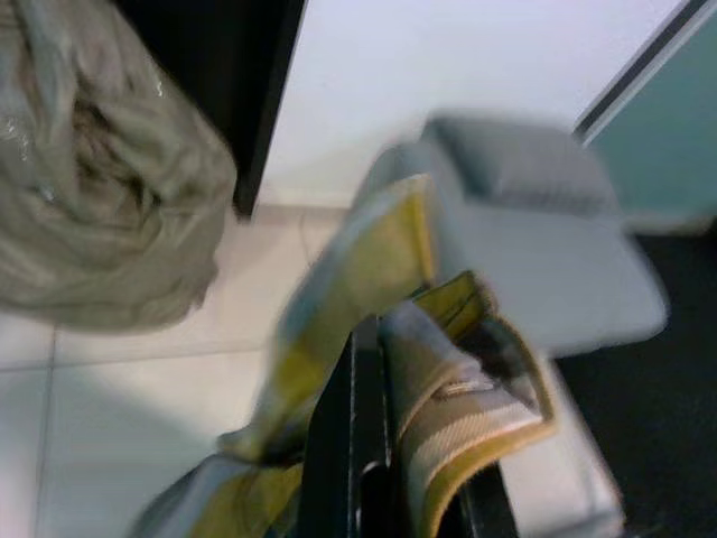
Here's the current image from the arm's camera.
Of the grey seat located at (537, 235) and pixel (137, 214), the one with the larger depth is the grey seat located at (537, 235).
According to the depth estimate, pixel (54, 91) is 58.0 cm from the camera.
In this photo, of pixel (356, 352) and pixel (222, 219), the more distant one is pixel (222, 219).
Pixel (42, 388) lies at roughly 82.0 cm from the camera.
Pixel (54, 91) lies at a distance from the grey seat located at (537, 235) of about 85.0 cm.
